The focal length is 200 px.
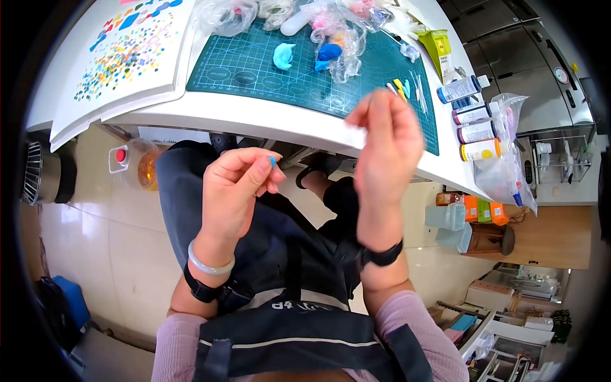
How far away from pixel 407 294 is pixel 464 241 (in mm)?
1775

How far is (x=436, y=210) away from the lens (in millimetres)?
1419

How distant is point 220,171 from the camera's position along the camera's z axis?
0.177 meters

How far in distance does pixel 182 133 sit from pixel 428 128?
0.883 metres

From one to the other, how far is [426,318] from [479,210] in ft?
5.789

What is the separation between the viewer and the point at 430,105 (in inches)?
13.58

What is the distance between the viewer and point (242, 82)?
19.0 cm

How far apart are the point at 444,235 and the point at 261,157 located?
6.951ft

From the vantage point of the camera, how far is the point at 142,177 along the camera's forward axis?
0.676 meters

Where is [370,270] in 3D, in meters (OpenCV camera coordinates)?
(0.083, 0.114, 0.278)

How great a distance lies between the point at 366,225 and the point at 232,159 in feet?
0.556

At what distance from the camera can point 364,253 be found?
25.3cm

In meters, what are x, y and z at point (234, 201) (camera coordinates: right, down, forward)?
(-0.076, 0.005, 0.172)

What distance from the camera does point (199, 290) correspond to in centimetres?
21.2

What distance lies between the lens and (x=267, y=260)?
36.8 centimetres

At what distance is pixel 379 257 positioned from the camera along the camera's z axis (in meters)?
0.250

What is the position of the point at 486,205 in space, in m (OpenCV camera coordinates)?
(1.532, 0.083, 1.265)
